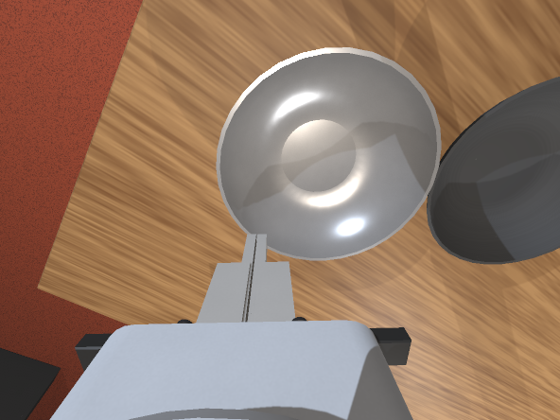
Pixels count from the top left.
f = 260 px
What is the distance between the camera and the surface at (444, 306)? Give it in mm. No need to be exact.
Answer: It's roughly 355 mm from the lens.
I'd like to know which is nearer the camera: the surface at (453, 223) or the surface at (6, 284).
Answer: That's the surface at (453, 223).
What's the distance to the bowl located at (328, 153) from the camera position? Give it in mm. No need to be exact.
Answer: The bowl located at (328, 153) sits about 245 mm away.
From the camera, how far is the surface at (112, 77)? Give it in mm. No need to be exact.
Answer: Approximately 937 mm.
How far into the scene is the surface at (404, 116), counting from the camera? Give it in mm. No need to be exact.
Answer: Close to 209 mm.
